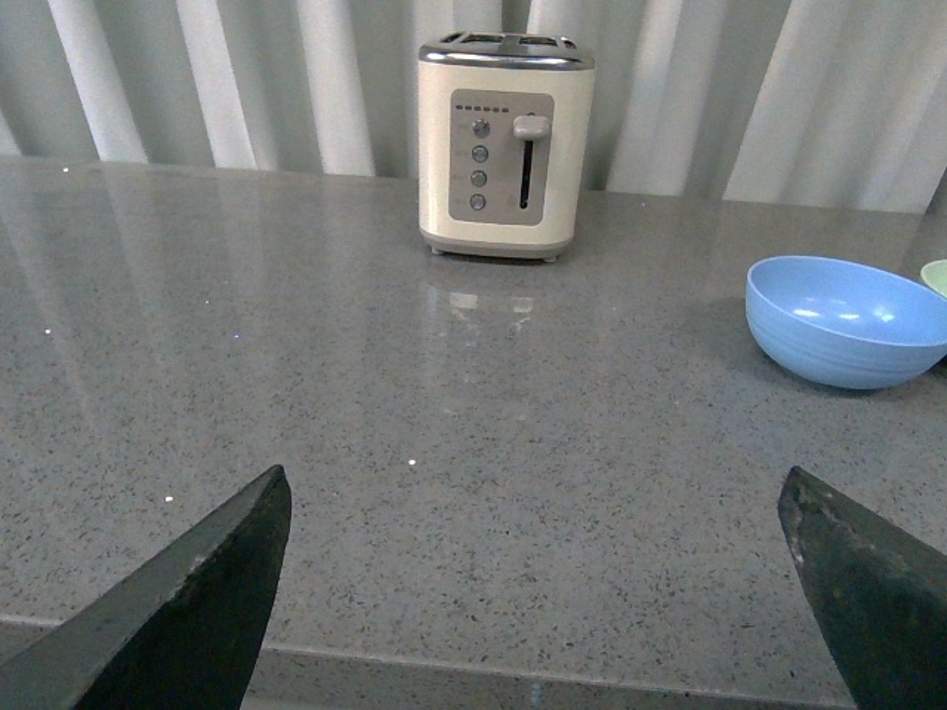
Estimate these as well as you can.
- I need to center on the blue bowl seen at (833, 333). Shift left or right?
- Right
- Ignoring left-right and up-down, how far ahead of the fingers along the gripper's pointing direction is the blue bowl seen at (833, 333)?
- 243 millimetres
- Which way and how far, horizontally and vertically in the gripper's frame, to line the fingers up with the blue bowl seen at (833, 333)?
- Right by 213 millimetres, down by 95 millimetres
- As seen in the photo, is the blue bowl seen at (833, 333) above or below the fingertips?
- Above
